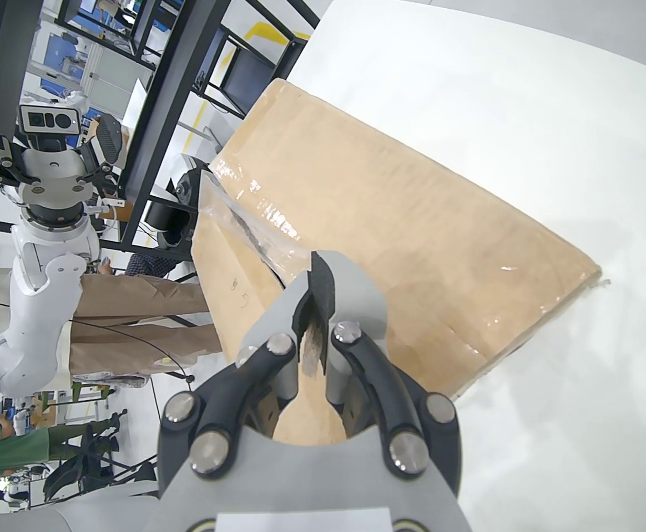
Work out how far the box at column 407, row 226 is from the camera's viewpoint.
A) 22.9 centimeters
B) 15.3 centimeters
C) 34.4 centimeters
B
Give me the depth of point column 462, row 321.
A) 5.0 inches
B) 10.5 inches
A
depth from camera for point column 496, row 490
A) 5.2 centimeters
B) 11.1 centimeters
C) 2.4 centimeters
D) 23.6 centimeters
D
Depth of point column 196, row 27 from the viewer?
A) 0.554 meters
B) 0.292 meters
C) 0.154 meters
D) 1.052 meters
A
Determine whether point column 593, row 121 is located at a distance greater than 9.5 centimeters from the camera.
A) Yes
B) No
A
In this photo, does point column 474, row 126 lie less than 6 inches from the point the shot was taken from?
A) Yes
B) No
B
